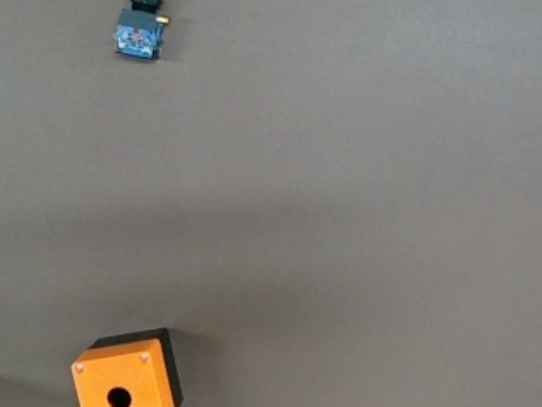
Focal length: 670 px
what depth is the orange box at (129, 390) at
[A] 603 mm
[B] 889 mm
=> [A] 603 mm
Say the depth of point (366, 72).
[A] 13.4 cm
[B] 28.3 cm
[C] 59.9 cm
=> [C] 59.9 cm
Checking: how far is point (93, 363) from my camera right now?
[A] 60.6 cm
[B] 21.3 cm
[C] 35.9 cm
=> [A] 60.6 cm
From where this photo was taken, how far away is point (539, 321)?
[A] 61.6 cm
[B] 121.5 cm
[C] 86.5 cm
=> [A] 61.6 cm
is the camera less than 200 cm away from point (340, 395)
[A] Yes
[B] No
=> [A] Yes
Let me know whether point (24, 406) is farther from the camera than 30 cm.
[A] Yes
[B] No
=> [A] Yes
